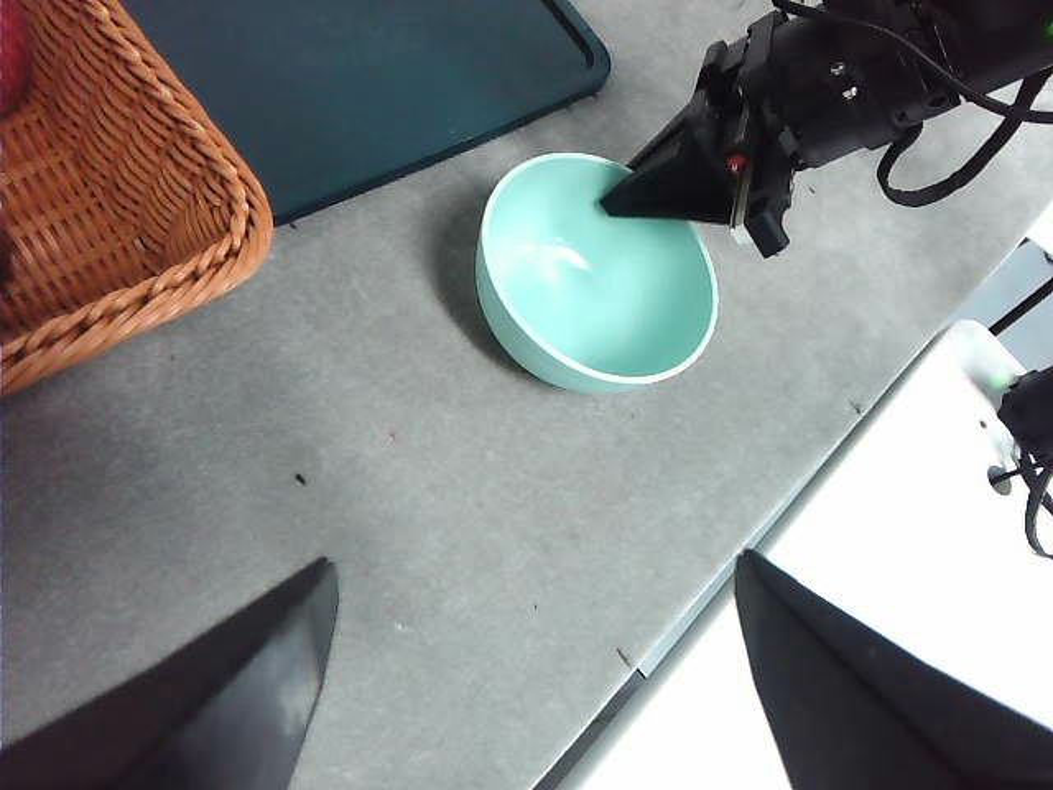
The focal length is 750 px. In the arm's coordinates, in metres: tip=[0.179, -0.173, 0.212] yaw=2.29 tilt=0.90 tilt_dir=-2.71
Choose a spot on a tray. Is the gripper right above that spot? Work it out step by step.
Tray: at (362, 83)
Where the gripper would land: (371, 705)
Gap right in the image: about -0.038 m
Gap up in the image: about 0.301 m
Image right, in the arm's axes = (cos(yaw), sin(yaw)) = (cos(2.29), sin(2.29)) = (-0.659, 0.752)
Image up, in the arm's axes = (-sin(yaw), cos(yaw)) = (-0.752, -0.659)
Move = gap right * image right + gap up * image up = -0.038 * (-0.659, 0.752) + 0.301 * (-0.752, -0.659) = (-0.201, -0.227) m
New position = tip + move = (0.179, -0.173) + (-0.201, -0.227) = (-0.022, -0.400) m
Distance to move = sqrt((-0.201)^2 + (-0.227)^2) = 0.303 m
Lined up (within 0.02 m)? 0.303 >= 0.02, so no
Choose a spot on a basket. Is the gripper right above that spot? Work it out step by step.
Basket: at (99, 232)
Where the gripper would land: (371, 705)
Gap right in the image: about -0.130 m
Gap up in the image: about 0.171 m
Image right, in the arm's axes = (cos(yaw), sin(yaw)) = (cos(2.29), sin(2.29)) = (-0.659, 0.752)
Image up, in the arm's axes = (-sin(yaw), cos(yaw)) = (-0.752, -0.659)
Move = gap right * image right + gap up * image up = -0.130 * (-0.659, 0.752) + 0.171 * (-0.752, -0.659) = (-0.043, -0.210) m
New position = tip + move = (0.179, -0.173) + (-0.043, -0.210) = (0.136, -0.383) m
Distance to move = sqrt((-0.043)^2 + (-0.210)^2) = 0.214 m
Lined up (within 0.02 m)? 0.214 >= 0.02, so no
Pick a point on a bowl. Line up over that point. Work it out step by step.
Bowl: at (586, 280)
Where the gripper would land: (371, 705)
Gap right in the image: about 0.090 m
Gap up in the image: about 0.214 m
Image right, in the arm's axes = (cos(yaw), sin(yaw)) = (cos(2.29), sin(2.29)) = (-0.659, 0.752)
Image up, in the arm's axes = (-sin(yaw), cos(yaw)) = (-0.752, -0.659)
Move = gap right * image right + gap up * image up = 0.090 * (-0.659, 0.752) + 0.214 * (-0.752, -0.659) = (-0.220, -0.073) m
New position = tip + move = (0.179, -0.173) + (-0.220, -0.073) = (-0.041, -0.246) m
Distance to move = sqrt((-0.220)^2 + (-0.073)^2) = 0.232 m
Lined up before the move (within 0.02 m)? 0.232 >= 0.02, so no
